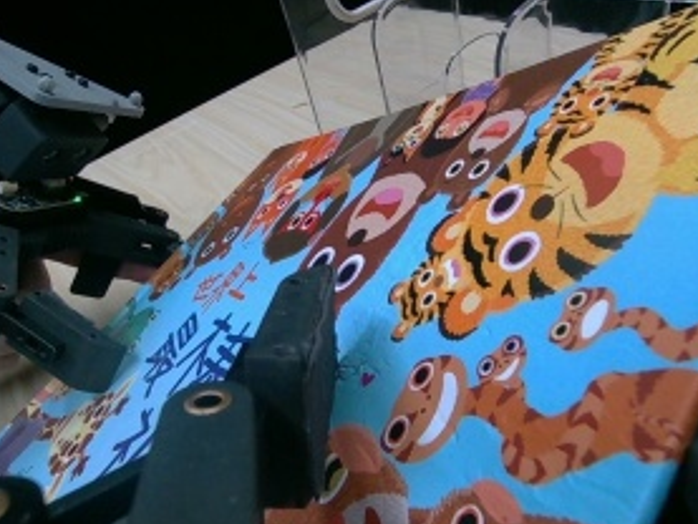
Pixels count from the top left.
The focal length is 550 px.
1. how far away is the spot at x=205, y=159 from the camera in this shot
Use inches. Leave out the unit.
18.4
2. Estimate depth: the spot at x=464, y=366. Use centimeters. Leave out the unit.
8.6
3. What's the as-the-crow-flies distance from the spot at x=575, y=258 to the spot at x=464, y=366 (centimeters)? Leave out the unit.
2.4
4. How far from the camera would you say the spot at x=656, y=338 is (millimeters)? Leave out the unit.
64
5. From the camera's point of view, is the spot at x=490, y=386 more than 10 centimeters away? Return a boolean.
false
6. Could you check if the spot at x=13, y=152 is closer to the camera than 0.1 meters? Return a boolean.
false
